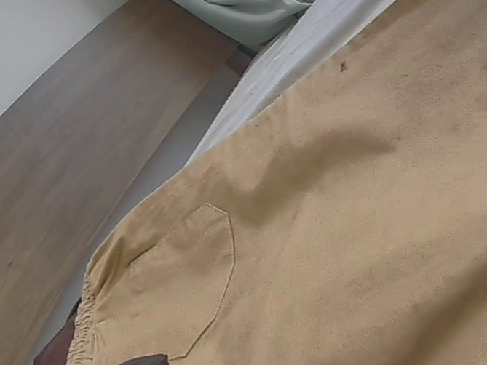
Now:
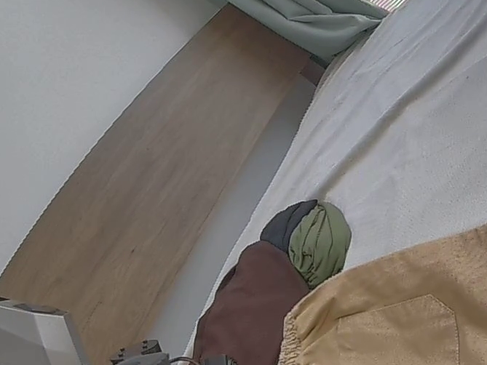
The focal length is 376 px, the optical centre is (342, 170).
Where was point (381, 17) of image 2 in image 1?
[312, 0]
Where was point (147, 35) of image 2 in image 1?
[56, 21]
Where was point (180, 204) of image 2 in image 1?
[67, 210]
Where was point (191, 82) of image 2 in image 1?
[94, 70]
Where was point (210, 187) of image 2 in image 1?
[105, 190]
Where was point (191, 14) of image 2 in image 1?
out of view
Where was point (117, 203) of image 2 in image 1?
out of view
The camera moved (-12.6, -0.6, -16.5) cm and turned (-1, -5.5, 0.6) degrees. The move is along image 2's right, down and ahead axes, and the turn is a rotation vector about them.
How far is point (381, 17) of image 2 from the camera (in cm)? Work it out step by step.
Match in image 1: (312, 0)
Lens distortion: too large to triangulate
Depth ≈ 126.5 cm
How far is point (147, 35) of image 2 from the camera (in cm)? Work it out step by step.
Match in image 1: (56, 21)
Lens distortion: too large to triangulate
Depth ≈ 115.9 cm
